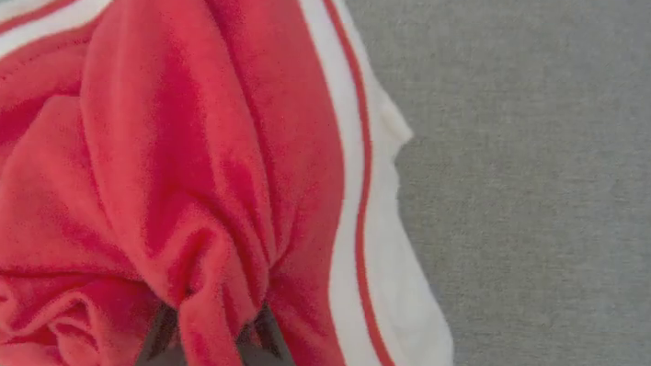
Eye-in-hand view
What is the Euclidean distance between the point at (525, 347) and the point at (477, 177)? Give it in centimetres. Return JSON.

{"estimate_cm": 8.0}

Say how far the point at (439, 209) is from the point at (473, 58). Give it in centimetres. Return JSON.

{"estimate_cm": 8.3}

Depth of the point at (623, 80) from the viewer? Give it in centimetres. Return JSON.

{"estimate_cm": 25.8}

From this vantage point, how far off is the point at (525, 347)? Give it in centimetres. Return JSON.

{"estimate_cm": 21.4}

